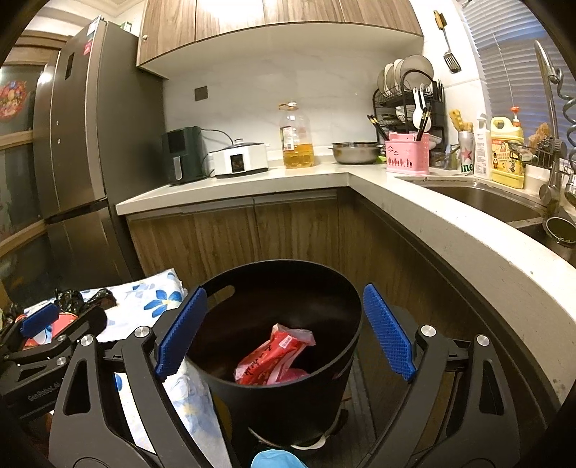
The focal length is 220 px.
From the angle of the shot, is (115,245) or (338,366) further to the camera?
(115,245)

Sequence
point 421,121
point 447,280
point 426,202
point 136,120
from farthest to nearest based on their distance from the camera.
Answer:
point 136,120 > point 421,121 > point 426,202 > point 447,280

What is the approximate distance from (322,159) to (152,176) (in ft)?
3.29

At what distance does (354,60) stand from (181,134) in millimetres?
1115

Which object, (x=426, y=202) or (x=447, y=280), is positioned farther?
(x=426, y=202)

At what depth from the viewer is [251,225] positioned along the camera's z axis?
0.80 meters

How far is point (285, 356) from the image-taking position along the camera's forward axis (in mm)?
307

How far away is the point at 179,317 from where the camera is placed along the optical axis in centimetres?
8.4

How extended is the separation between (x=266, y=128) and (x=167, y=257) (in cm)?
88.4

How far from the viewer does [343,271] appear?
2.799ft

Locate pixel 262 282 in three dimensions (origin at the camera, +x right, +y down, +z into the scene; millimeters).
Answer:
(-38, 89, 358)

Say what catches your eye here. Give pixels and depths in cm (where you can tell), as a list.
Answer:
- sink (482, 202)
- red wrapper (274, 355): 30.1 cm
- pale L-shaped counter (450, 223): 19.8 cm
- bin (288, 403): 16.1 cm

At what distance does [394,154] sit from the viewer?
2.112 ft

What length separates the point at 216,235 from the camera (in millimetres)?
819

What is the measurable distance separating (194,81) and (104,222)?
100.4cm

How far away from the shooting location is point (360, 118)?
1.15 meters

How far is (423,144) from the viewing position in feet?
1.82

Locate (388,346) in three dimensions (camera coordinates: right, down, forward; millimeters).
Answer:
(46, 52, 80)
